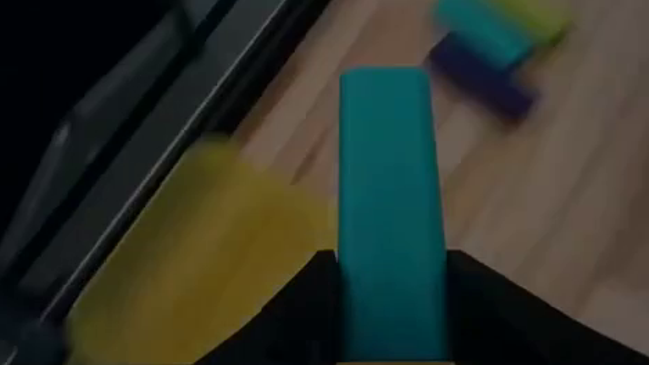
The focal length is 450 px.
Looking at the cyan block at pixel (x=388, y=205) and the spot at (x=483, y=38), the one further back is the spot at (x=483, y=38).
The 3D distance between the cyan block at pixel (x=388, y=205) and the spot at (x=381, y=297) comes to 2.0 cm.
Measured from the camera, the spot at (x=292, y=86) is 33.4 cm away.
A straight line from the spot at (x=282, y=349) to the spot at (x=529, y=20) would be 29.1 cm long.
The estimated depth of the spot at (x=282, y=349) from the camera is 6.1 cm.
The depth of the spot at (x=529, y=20) is 28.3 cm.
From the camera's viewpoint, the closer of the spot at (x=248, y=307) and the spot at (x=381, y=297) is the spot at (x=381, y=297).
